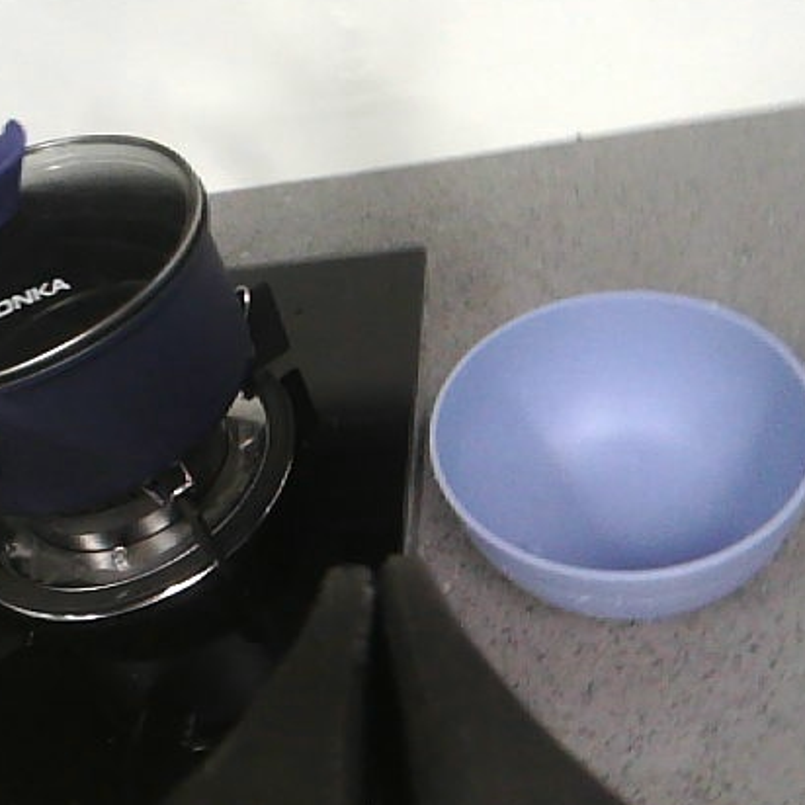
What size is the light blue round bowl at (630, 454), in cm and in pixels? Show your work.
Physical size ≈ 15.0 cm
Edge pixels: (508, 323), (756, 572)
Size in pixels = √((756 − 508)² + (572 − 323)²) = 351 px
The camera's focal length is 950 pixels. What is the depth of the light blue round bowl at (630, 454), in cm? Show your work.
Depth = focal length × physical size / size in pixels = 950 × 15.0 / 351 = 40.6 cm
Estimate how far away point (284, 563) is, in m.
0.447
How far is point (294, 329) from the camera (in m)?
0.569
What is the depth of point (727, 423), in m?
0.428
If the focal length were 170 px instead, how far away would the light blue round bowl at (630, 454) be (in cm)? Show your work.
Depth = focal length × physical size / size in pixels = 170 × 15.0 / 351 = 7.3 cm
